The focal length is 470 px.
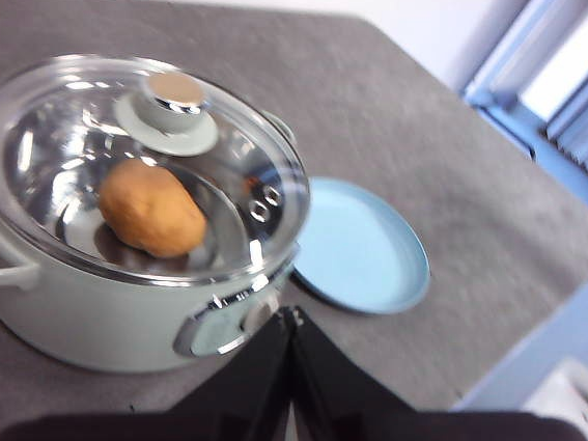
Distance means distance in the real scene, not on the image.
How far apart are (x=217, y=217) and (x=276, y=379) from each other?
35.8 cm

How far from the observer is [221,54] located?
78.2 centimetres

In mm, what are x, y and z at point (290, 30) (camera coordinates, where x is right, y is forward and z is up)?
(-6, 962, 385)

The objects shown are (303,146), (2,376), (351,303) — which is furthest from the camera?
(303,146)

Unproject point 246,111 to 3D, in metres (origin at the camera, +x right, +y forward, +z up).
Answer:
(-0.045, 0.441, 0.102)

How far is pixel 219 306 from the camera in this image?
1.019ft

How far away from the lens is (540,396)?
51.8cm

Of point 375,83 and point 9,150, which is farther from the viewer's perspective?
point 375,83

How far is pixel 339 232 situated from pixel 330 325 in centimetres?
13.5

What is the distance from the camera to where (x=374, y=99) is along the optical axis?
885mm

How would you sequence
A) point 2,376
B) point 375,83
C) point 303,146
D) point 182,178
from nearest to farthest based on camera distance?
point 2,376 → point 182,178 → point 303,146 → point 375,83

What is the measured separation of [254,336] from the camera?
0.109 metres

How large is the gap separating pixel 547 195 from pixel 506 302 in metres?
0.357

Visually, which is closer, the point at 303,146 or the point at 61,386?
the point at 61,386

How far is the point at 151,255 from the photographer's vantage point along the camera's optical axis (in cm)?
39.3

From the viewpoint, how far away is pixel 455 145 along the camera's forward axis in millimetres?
879

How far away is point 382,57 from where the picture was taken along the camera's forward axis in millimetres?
1047

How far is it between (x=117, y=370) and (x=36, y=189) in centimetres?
15.0

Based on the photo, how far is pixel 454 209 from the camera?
723 mm

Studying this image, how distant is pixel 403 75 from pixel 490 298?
588 mm

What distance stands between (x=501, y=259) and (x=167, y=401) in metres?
0.507

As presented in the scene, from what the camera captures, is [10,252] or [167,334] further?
[167,334]

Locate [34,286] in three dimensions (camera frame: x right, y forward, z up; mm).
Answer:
(-156, 283, -40)
